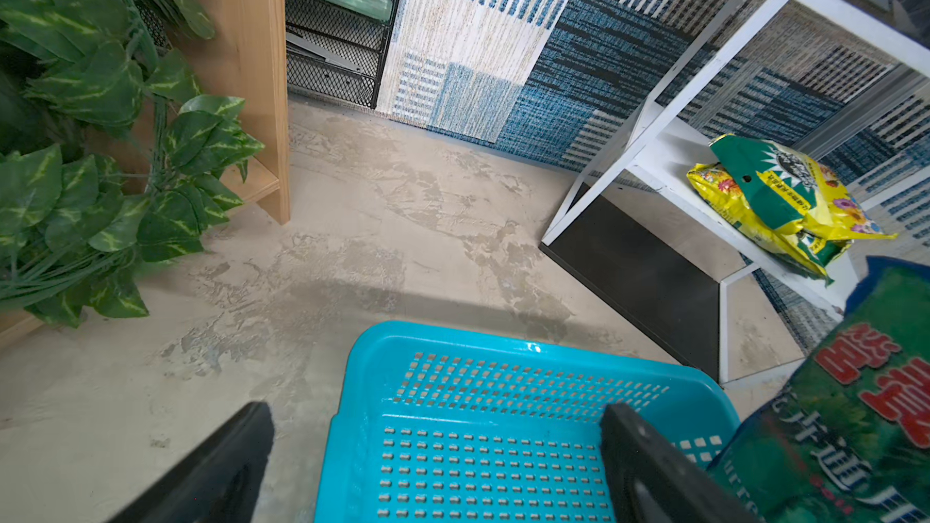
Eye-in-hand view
the yellow bag at pixel [801, 250] approach-axis distance ahead of gripper - 21.8 centimetres
the yellow bag at pixel [801, 250] side relative to gripper (left/right) - Right
